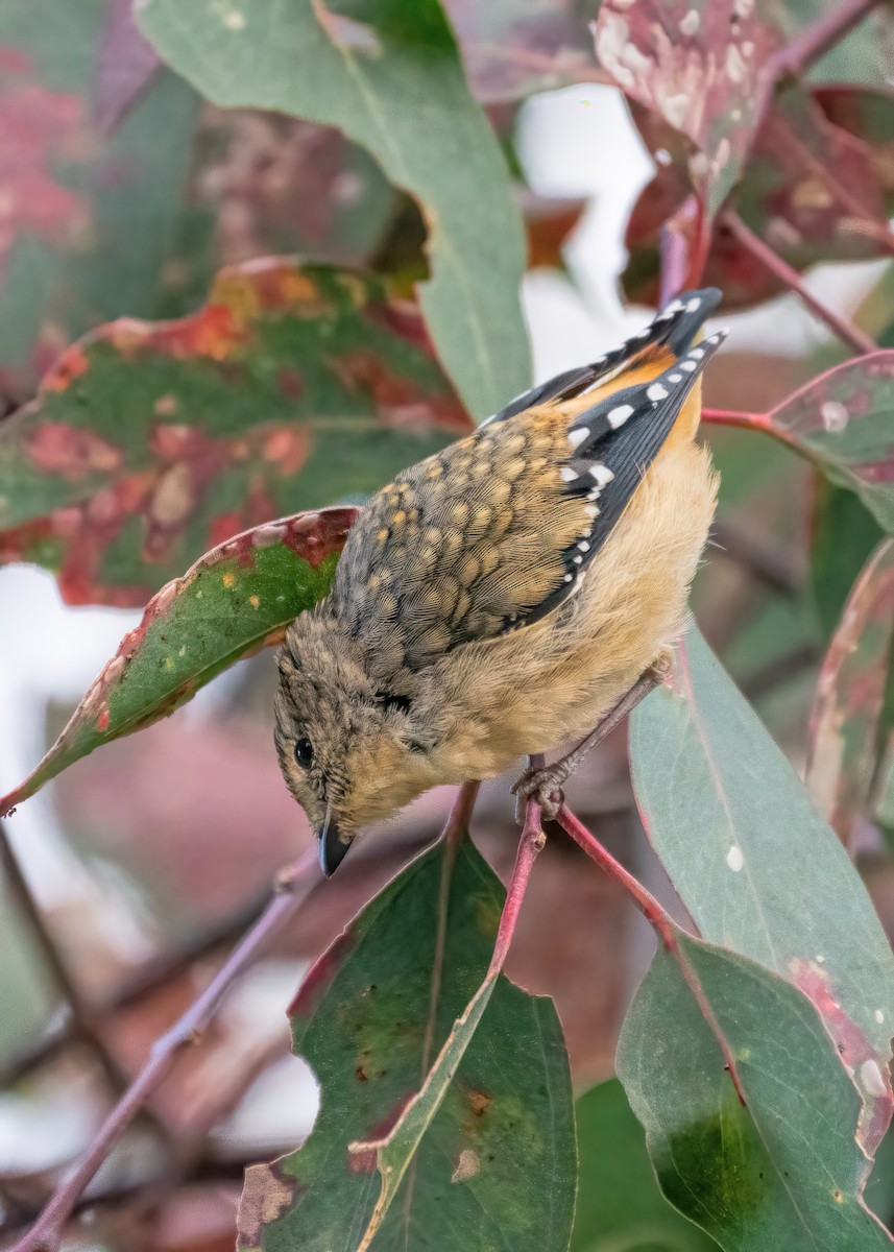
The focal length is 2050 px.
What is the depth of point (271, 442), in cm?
26.5
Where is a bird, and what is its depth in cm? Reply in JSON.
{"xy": [505, 588], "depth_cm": 26.2}
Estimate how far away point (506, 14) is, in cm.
27.8
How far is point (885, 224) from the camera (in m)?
0.282
